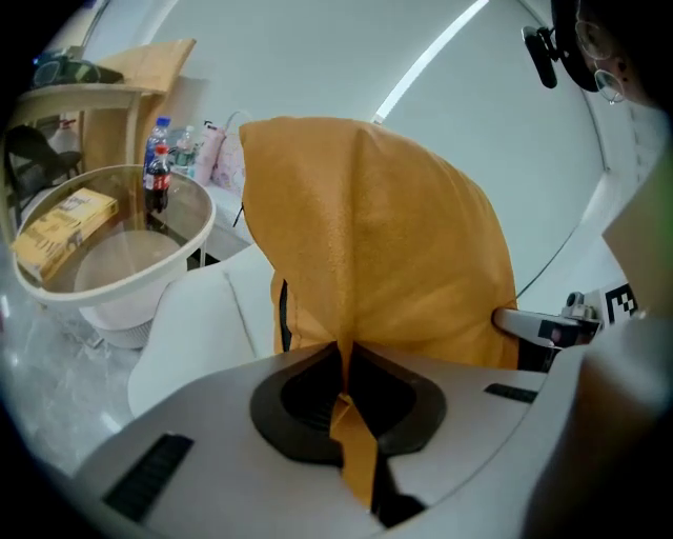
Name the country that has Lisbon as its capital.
Lisbon is the capital of Portugal.
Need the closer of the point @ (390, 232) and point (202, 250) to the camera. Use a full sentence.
Comparing the point @ (390, 232) and point (202, 250), the smaller distance from the camera belongs to the point @ (390, 232).
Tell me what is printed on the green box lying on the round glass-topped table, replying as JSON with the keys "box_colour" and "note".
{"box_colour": "yellow", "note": "The box on the round table is yellow, not green, and its printing is too unclear to read."}
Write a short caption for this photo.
Gripper camera view of orange-brown material
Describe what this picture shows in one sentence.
A wide-angle view shows a large piece of orange-brown material in front of a grey gripper, with a round glass-topped table, some bottles and a pale wall behind, and part of a person wearing glasses at the upper right.
